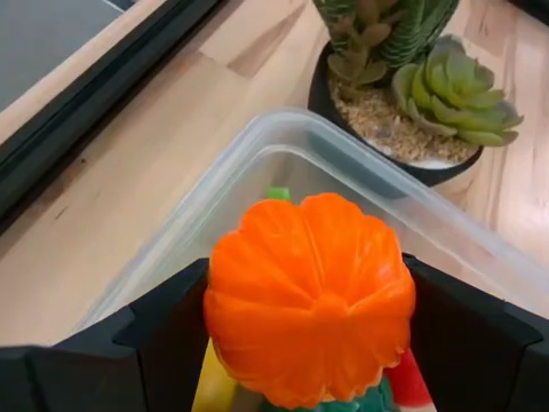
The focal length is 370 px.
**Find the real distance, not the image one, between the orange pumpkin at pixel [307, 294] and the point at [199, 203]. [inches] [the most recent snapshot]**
2.5 in

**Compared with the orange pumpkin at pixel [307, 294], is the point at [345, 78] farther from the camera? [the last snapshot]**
yes

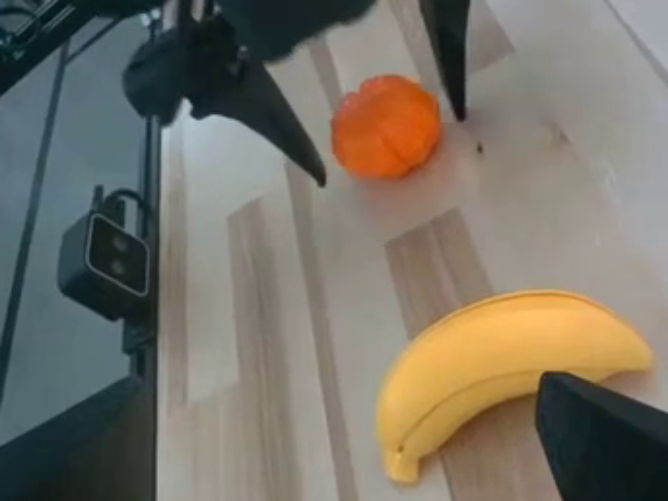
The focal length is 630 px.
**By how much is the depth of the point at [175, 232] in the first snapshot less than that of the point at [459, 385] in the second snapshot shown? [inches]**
3.7 in

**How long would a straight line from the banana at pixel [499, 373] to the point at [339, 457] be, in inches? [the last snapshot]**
3.1 in

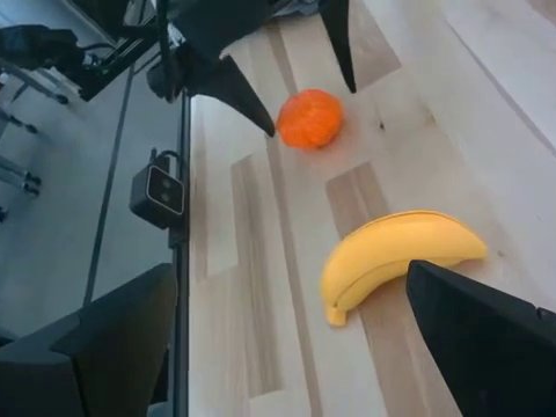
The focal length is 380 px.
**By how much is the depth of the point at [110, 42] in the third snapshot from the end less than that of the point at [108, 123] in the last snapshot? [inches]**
109.1 in

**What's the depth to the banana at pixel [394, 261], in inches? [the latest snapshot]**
8.3 in

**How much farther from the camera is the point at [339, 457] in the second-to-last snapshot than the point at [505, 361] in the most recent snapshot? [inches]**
7.1 in

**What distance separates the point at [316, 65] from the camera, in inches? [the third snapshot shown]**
14.7 in

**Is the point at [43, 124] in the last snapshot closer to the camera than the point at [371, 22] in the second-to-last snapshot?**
no

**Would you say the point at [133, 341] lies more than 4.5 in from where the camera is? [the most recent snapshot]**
no

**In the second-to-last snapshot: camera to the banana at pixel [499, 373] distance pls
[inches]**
8.3 in

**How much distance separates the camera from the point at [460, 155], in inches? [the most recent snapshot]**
9.7 in

